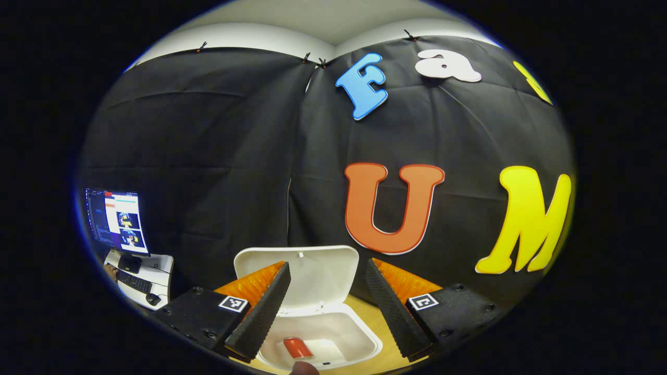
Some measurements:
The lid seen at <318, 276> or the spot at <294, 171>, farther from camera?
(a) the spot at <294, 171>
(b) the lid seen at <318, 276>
a
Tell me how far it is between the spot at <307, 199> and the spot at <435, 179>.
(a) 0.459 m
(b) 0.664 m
a
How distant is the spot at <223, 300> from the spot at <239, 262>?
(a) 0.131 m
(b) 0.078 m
a
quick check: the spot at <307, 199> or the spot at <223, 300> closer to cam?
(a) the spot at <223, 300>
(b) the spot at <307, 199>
a
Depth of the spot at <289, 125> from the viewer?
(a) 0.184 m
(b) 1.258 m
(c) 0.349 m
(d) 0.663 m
d
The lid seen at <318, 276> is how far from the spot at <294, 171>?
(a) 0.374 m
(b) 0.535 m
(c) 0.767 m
b
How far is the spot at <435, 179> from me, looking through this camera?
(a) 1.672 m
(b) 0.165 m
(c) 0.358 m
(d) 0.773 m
c
